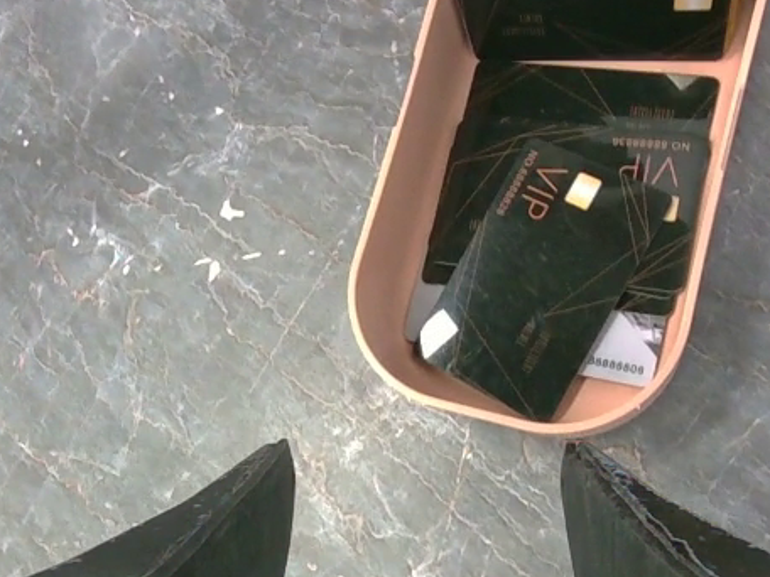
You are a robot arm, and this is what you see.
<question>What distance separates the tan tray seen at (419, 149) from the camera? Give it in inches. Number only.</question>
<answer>9.5</answer>
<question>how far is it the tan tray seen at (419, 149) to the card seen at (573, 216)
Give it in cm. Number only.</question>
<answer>5.6</answer>
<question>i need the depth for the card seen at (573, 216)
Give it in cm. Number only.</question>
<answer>24.2</answer>
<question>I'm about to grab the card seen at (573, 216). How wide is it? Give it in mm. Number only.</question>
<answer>53</answer>
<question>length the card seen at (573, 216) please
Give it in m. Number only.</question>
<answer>0.085</answer>
